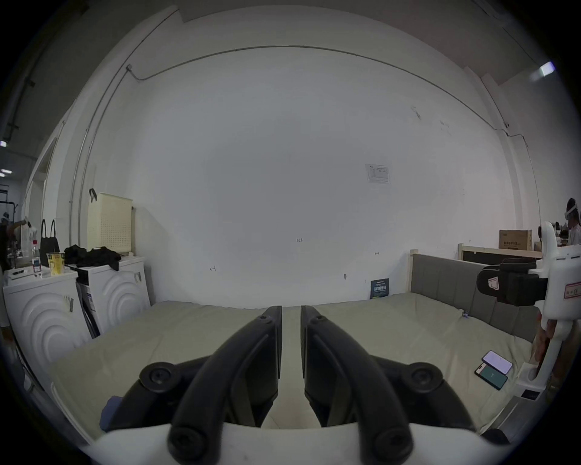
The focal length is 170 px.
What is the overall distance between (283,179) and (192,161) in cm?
76.5

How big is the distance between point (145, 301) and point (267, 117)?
1778mm

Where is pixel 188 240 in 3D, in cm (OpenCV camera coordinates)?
(-78.0, 5.3, 115.8)

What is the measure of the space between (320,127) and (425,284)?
1457 mm

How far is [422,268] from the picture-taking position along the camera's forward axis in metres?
1.02

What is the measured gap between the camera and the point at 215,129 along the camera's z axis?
3.843 feet

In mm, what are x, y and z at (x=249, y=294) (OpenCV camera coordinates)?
(-300, 447, 1176)

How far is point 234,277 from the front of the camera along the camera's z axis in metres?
1.17

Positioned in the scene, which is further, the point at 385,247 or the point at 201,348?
the point at 385,247

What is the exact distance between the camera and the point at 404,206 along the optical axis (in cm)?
124.6

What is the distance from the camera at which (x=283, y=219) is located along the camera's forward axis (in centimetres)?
119.5

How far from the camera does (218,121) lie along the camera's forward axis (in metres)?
1.17

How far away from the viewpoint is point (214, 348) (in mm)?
604

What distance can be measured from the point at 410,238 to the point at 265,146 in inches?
55.54

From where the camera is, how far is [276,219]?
119.2 centimetres

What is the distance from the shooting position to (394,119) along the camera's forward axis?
4.111 feet

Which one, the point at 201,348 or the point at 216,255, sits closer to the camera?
the point at 201,348

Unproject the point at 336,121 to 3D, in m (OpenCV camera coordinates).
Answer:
(0.389, -0.939, 1.221)

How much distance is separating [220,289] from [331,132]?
1504 millimetres

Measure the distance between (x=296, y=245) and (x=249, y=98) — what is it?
1332 millimetres
